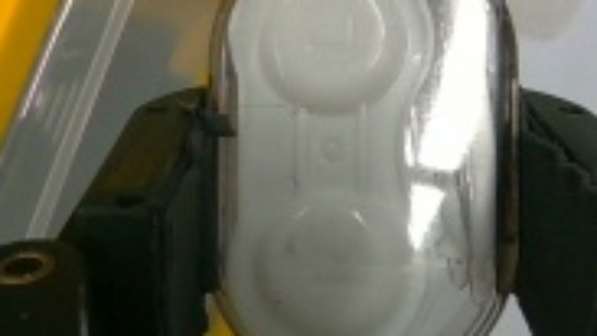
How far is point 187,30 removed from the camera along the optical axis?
0.658 feet

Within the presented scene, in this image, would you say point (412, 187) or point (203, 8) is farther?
point (203, 8)

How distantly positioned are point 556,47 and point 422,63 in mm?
256

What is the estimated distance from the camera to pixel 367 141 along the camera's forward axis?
0.083m

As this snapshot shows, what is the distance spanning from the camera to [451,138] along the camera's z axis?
0.280 ft

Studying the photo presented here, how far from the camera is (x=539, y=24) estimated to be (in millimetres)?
194

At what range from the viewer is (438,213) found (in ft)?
0.276

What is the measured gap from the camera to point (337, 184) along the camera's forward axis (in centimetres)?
8.3

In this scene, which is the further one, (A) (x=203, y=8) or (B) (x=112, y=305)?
(A) (x=203, y=8)

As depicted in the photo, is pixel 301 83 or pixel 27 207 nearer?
pixel 301 83

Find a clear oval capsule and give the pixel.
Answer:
[360,151]

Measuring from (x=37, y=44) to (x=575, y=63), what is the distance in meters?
0.251

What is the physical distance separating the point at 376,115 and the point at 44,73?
0.075 meters

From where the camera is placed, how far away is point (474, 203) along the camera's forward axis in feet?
0.282

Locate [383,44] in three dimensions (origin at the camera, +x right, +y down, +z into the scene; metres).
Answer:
(0.010, -0.015, 0.083)

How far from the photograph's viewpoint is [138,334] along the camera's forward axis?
7.4cm

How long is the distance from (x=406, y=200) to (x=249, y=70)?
0.024 metres

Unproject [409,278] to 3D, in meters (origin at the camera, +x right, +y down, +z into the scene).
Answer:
(0.013, 0.013, 0.083)
